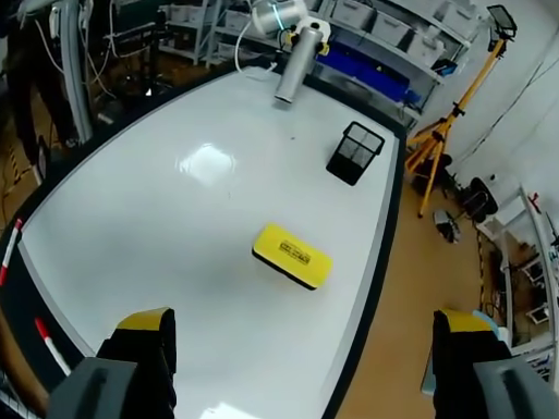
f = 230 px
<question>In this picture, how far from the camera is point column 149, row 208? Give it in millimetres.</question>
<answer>About 328 millimetres.</answer>
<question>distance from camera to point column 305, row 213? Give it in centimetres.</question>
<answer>About 39.0 centimetres.</answer>
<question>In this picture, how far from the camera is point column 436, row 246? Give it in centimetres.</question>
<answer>About 150.7 centimetres.</answer>
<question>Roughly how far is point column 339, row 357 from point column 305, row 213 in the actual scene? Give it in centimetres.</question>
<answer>About 23.8 centimetres.</answer>
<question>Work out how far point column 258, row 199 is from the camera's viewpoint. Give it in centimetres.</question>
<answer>About 38.6 centimetres.</answer>
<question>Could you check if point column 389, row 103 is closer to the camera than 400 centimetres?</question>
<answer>Yes.</answer>
